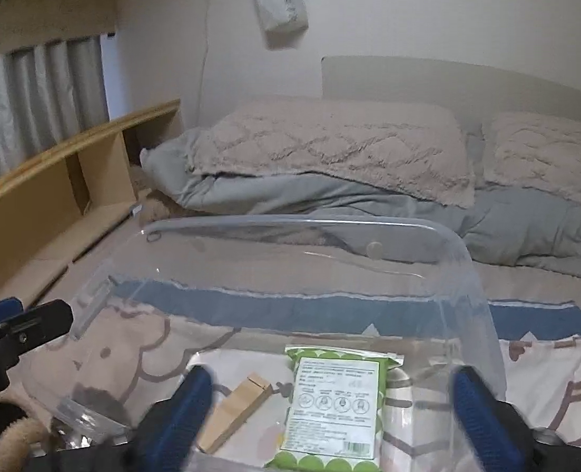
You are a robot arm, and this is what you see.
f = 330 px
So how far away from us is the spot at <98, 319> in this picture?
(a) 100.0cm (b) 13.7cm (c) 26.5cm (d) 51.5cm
(d) 51.5cm
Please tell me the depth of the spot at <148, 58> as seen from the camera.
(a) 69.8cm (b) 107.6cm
(b) 107.6cm
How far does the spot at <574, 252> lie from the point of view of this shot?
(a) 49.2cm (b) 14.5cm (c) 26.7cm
(a) 49.2cm
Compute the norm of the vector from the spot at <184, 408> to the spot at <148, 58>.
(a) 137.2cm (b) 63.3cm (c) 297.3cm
(a) 137.2cm
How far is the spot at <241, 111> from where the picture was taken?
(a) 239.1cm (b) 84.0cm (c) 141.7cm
(b) 84.0cm
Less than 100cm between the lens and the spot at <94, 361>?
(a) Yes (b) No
(a) Yes
